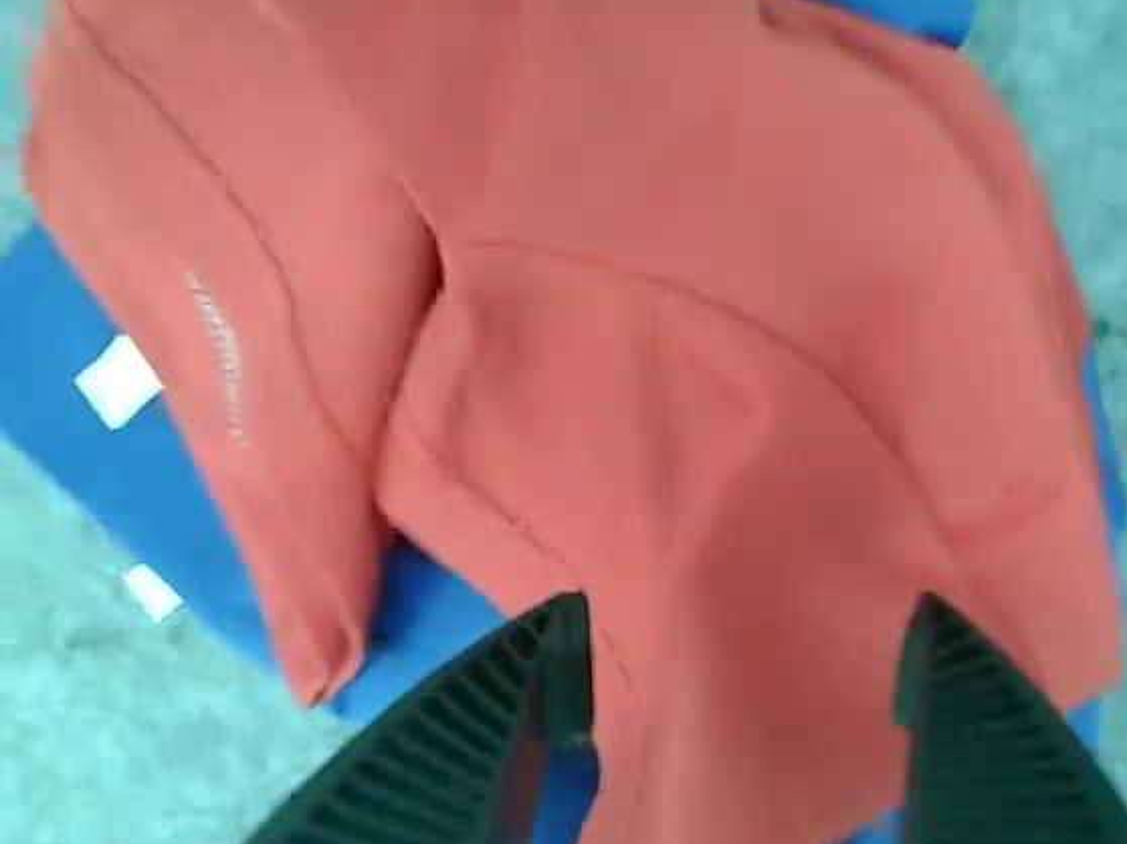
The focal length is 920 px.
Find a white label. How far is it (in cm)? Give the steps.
Pixel: (116, 380)
Endpoints: (97, 359), (141, 406)
Span in pixels = √((141 − 97)² + (406 − 359)²) = 64 px
Physical span ≈ 1.2 cm
Depth = focal length × physical span ÷ span in pixels = 920 × 1.2 ÷ 64 = 17.2 cm
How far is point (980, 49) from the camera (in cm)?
15.4
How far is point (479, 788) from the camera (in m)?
0.093
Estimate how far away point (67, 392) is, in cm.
18.5
